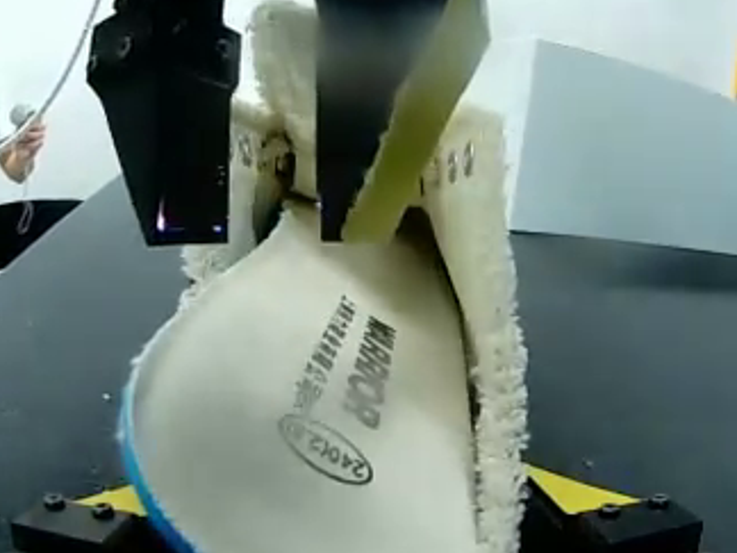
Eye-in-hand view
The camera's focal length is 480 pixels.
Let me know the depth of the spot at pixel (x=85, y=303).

About 21.3 centimeters.

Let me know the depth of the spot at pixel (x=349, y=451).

About 7.9 centimeters.

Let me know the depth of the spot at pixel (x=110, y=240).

About 28.7 centimeters.

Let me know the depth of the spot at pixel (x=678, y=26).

About 136.8 centimeters.

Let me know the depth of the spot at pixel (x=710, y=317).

About 24.4 centimeters.

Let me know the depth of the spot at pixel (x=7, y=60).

About 115.7 centimeters.

